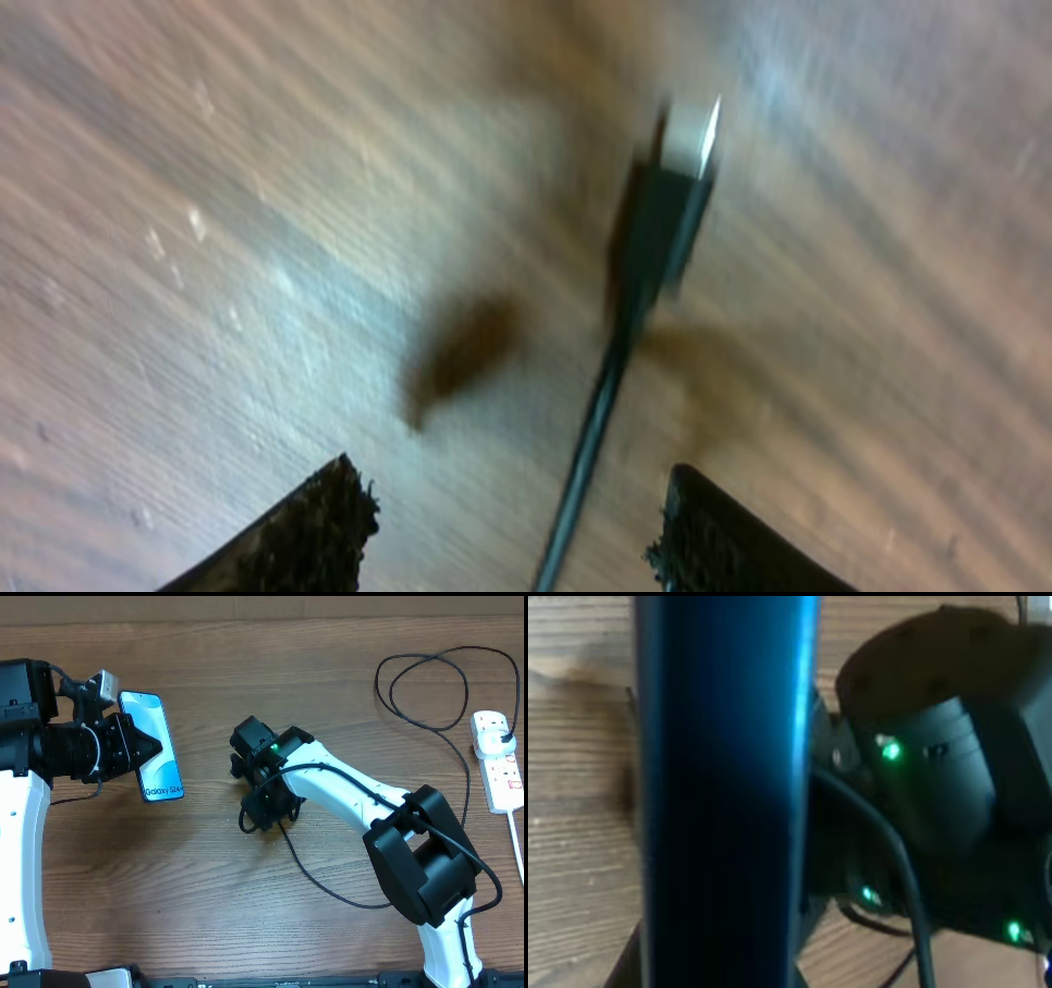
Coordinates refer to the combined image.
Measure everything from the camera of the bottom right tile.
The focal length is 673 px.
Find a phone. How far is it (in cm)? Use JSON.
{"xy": [726, 691], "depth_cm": 4.9}
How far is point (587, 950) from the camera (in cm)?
35.9
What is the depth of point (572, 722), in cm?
34.9
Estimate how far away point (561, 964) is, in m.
0.351
